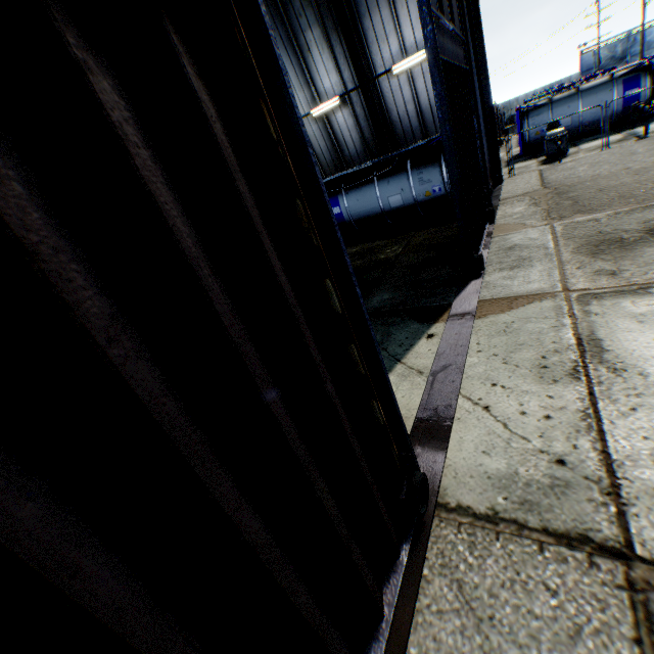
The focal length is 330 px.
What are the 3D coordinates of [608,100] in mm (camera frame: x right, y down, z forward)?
(16802, -13508, 19516)

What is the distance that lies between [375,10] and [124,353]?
689 inches

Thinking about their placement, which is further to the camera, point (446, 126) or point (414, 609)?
point (446, 126)

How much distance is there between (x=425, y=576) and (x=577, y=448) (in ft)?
6.67

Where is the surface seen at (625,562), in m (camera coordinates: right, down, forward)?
(2.29, 1.80, 2.50)

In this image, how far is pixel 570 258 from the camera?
6898mm

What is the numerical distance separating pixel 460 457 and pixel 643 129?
21.5 metres

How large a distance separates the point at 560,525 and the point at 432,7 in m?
8.26

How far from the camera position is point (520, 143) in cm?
2231

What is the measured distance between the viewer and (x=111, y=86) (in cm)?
123

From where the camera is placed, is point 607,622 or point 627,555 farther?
point 627,555

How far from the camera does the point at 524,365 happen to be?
4.67 metres

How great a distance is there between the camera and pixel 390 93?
1474 cm

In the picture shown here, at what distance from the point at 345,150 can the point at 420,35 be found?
5516mm

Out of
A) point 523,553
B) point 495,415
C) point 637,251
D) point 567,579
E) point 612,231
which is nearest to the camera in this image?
point 567,579

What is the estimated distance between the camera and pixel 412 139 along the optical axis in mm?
15742

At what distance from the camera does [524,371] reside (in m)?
4.56

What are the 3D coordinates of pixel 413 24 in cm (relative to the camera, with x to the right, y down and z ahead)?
(340, -1192, 1287)

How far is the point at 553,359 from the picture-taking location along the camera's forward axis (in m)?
4.58

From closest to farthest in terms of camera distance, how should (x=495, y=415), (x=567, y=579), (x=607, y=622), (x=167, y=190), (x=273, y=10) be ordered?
1. (x=167, y=190)
2. (x=607, y=622)
3. (x=567, y=579)
4. (x=495, y=415)
5. (x=273, y=10)

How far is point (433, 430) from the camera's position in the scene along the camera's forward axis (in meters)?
4.16

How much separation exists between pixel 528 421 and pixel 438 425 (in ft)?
3.33

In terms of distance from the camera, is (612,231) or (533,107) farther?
(533,107)
